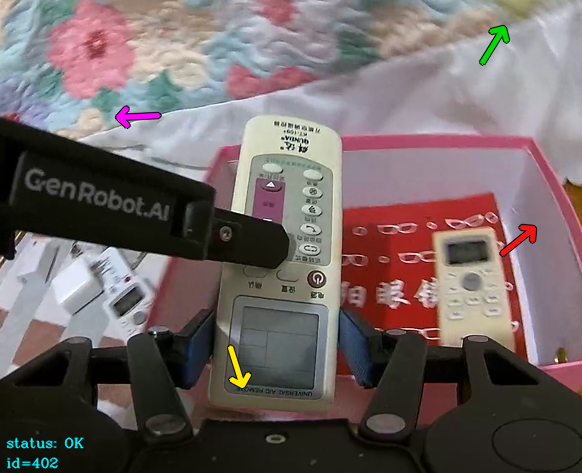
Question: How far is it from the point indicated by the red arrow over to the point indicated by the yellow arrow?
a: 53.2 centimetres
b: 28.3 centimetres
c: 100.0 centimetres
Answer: b

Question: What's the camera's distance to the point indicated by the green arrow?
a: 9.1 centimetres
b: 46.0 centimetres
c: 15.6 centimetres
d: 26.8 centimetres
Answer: d

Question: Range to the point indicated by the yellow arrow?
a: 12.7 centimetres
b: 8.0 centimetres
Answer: a

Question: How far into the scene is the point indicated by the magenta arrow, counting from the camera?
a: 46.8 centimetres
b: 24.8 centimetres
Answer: a

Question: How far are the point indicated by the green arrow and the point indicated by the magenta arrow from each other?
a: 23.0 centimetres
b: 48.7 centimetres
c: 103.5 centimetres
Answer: b

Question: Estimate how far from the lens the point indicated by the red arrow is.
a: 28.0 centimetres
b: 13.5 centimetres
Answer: a

